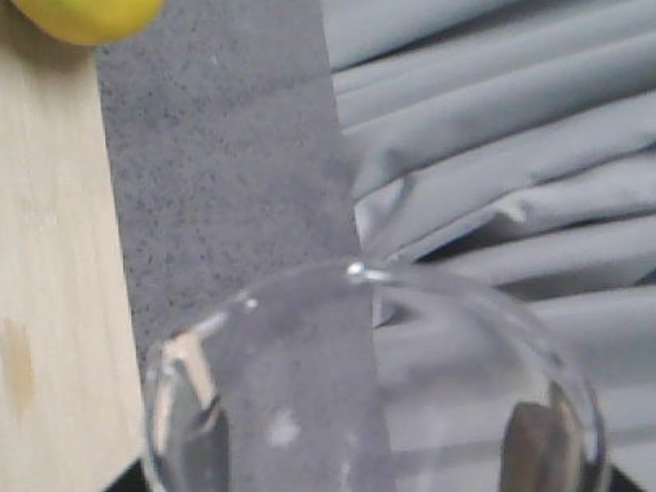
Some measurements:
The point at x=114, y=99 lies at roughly 41.4 centimetres from the camera.
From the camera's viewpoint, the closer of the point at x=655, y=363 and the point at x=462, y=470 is the point at x=462, y=470.
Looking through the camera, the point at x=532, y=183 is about 60.5 centimetres away.
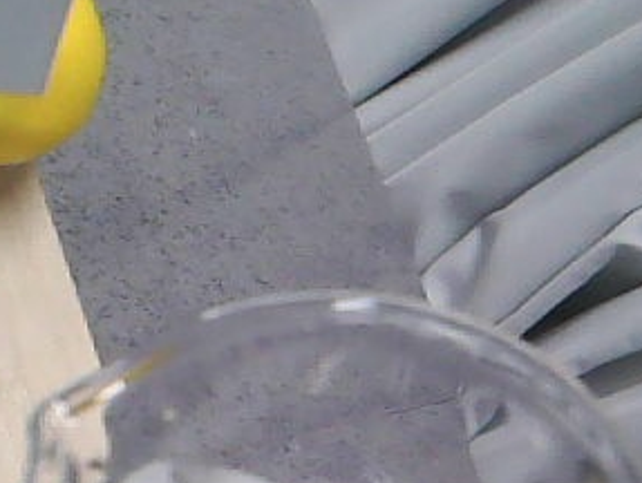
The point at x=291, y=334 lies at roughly 10.8 centimetres from the camera.
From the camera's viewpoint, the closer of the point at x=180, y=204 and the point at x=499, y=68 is the point at x=180, y=204.
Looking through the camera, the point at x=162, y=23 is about 56.1 centimetres away.
